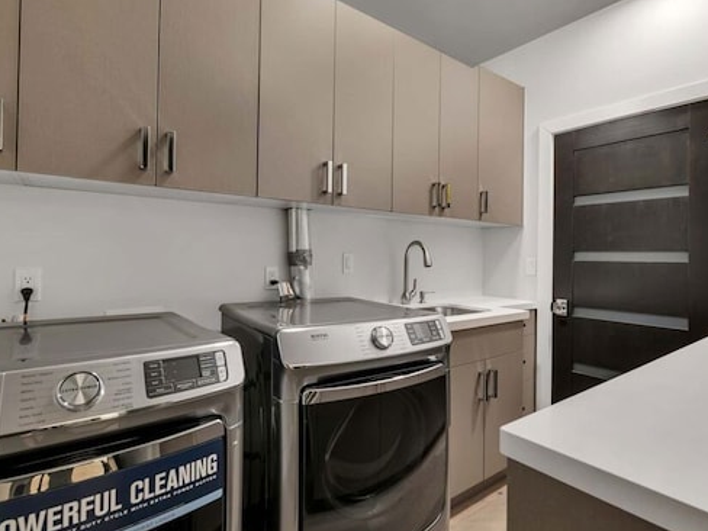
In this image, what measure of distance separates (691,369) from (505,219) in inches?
67.7

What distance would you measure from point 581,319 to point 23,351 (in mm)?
2560

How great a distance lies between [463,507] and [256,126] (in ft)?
6.74

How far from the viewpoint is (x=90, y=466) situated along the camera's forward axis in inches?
31.9

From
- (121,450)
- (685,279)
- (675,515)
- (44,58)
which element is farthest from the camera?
(685,279)

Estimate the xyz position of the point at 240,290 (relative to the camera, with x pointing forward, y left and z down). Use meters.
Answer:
(1.86, 0.52, 0.11)

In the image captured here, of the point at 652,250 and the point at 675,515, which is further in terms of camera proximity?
the point at 652,250

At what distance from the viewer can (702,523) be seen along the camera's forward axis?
1.41ft

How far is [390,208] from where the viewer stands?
78.1 inches

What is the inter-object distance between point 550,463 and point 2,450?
919 millimetres

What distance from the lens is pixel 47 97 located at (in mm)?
1162

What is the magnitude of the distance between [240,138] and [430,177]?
1.05m

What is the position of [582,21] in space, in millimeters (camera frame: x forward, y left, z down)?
(2385, -1373, -1473)

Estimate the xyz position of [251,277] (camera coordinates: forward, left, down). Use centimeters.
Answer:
(189, 48, 5)

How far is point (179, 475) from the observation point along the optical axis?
3.03 ft

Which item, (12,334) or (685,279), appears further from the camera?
(685,279)

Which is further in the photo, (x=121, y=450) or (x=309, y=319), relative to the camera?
(x=309, y=319)

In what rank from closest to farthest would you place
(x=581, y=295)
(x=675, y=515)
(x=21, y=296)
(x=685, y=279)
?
(x=675, y=515) → (x=21, y=296) → (x=685, y=279) → (x=581, y=295)

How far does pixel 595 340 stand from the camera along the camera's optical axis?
7.67 feet

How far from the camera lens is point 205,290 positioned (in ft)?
5.77

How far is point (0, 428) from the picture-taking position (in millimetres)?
738

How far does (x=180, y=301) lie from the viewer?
1.70 metres

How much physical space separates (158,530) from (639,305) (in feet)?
7.65
